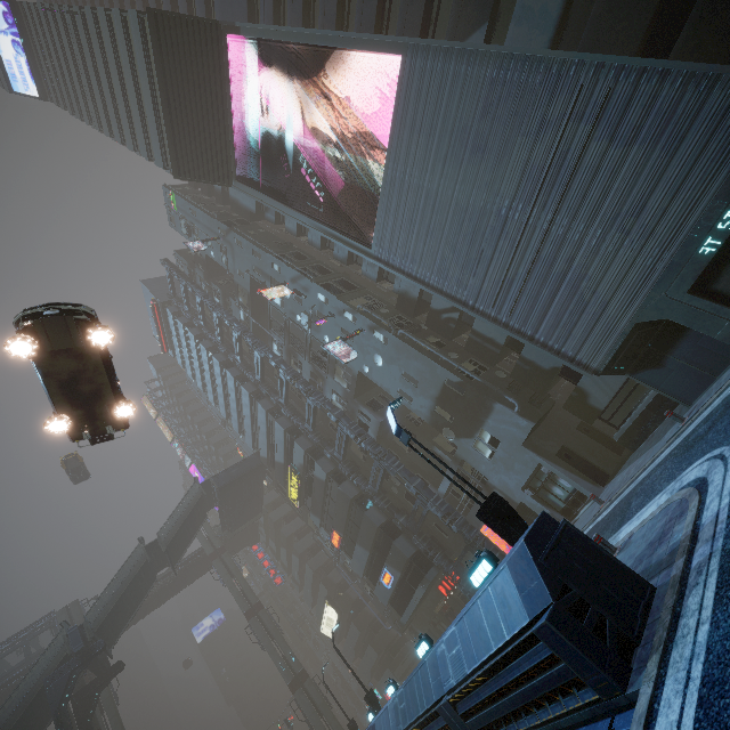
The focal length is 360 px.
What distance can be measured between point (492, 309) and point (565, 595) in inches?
478

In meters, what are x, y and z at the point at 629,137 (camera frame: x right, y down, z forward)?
(7.92, -6.83, 10.95)

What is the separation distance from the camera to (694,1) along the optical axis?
1139cm

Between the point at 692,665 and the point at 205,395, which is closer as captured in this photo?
the point at 692,665

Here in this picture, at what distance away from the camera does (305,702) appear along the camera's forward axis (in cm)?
3866

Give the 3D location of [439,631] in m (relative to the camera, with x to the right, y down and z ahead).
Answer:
(6.70, 23.87, 32.72)

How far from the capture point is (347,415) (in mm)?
30438

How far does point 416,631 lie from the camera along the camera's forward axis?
116ft

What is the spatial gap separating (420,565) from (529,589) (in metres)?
22.4

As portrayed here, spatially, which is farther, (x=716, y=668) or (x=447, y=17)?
(x=447, y=17)

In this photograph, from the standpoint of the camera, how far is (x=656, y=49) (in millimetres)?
12305

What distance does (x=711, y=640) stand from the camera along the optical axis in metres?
4.21

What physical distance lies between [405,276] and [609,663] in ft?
53.2

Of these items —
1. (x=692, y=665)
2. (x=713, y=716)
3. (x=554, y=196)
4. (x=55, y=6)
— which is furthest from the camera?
(x=55, y=6)

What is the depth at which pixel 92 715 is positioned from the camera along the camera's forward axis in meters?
28.1

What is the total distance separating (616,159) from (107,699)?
191 feet

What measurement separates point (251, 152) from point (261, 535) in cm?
5793

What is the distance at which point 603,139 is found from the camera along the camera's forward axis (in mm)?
11383

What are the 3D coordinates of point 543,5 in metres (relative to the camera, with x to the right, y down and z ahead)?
(6.64, -13.38, 13.57)

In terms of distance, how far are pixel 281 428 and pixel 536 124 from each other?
28.8 metres

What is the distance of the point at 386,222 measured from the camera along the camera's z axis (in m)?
18.6

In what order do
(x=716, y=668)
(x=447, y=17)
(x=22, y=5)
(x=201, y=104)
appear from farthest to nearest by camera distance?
(x=22, y=5) > (x=201, y=104) > (x=447, y=17) > (x=716, y=668)

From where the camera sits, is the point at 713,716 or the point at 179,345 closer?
the point at 713,716
